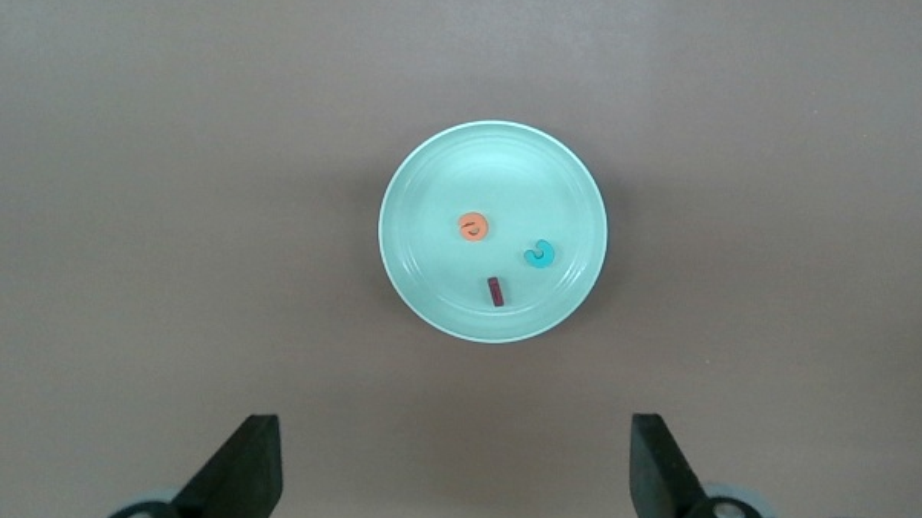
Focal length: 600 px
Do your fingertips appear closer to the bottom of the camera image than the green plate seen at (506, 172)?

yes

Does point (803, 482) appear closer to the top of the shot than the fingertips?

no

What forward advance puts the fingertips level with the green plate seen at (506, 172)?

about 0.365 m

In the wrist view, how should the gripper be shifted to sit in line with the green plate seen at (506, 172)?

right by 0.020 m / up by 0.057 m

